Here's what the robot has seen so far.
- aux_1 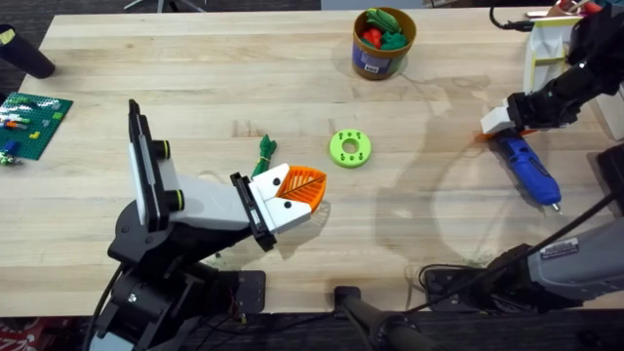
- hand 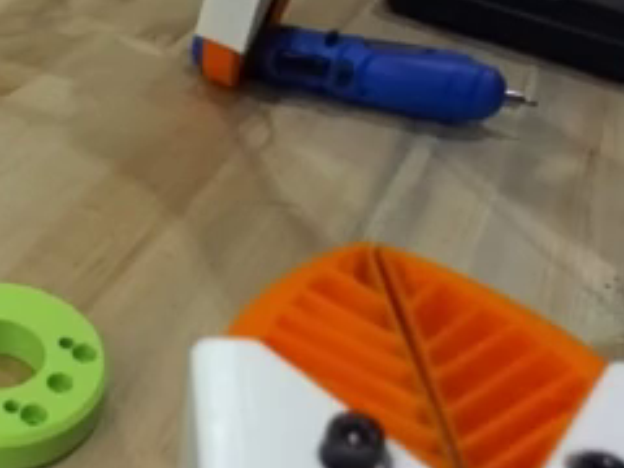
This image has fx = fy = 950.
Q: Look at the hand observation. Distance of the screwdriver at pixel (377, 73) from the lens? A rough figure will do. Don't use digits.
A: sixty centimetres
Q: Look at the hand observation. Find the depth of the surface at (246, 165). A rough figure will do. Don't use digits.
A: fifty-three centimetres
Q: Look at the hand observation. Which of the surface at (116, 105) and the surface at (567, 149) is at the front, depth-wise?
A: the surface at (116, 105)
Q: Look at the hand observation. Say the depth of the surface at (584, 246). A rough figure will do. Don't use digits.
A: fifty-five centimetres
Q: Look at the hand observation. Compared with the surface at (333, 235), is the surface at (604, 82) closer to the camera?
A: no
